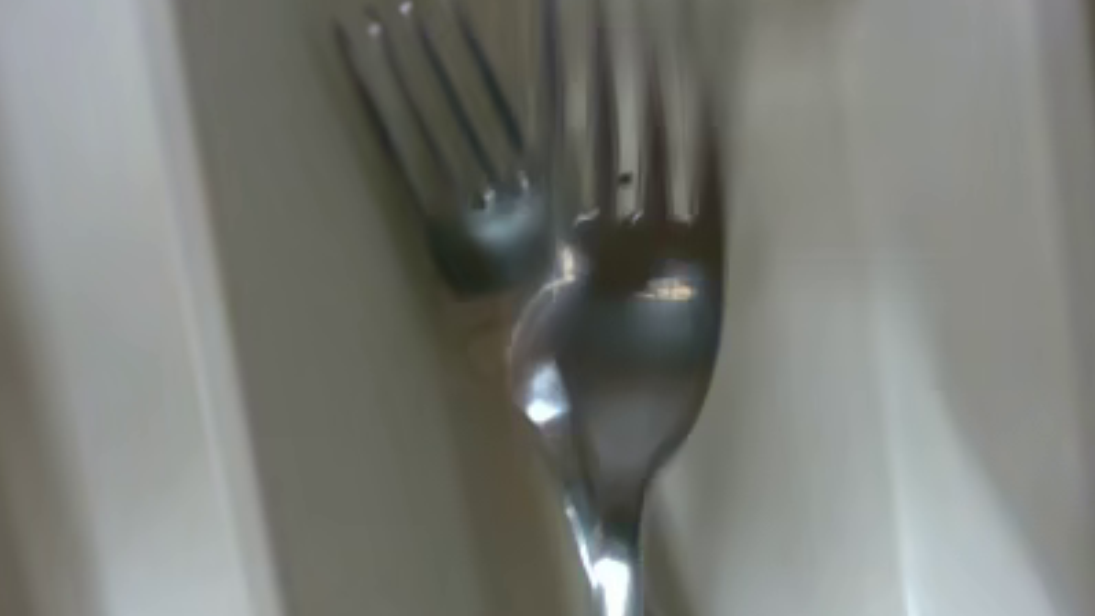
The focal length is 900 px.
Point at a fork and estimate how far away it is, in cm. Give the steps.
Location: (614, 345)
Opposite edges: (516, 400), (694, 423)
Apparent span = √((694 − 516)² + (423 − 400)²) = 179 px
Real span ≈ 3.0 cm
Distance = focal length × real span / apparent span = 900 × 3.0 / 179 = 15.1 cm
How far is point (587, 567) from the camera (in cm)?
15.5
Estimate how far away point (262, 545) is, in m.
0.142
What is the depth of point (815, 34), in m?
0.141
